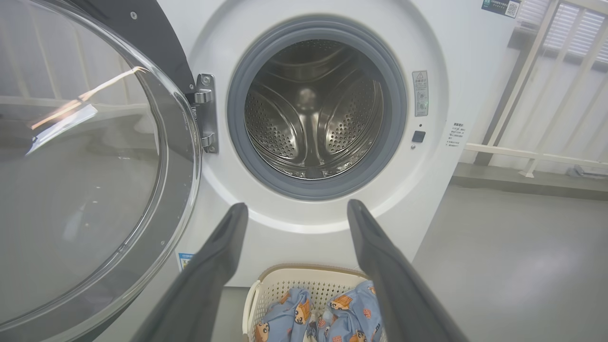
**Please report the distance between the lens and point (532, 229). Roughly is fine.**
Point (532, 229) sits about 1.09 meters away.

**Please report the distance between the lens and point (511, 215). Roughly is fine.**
Point (511, 215) sits about 1.19 meters away.

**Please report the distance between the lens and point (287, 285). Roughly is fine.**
Point (287, 285) sits about 0.58 meters away.

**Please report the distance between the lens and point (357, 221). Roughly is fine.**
Point (357, 221) sits about 0.09 meters away.

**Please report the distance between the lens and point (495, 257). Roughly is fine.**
Point (495, 257) sits about 0.89 meters away.

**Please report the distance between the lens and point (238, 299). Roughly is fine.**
Point (238, 299) sits about 0.62 meters away.

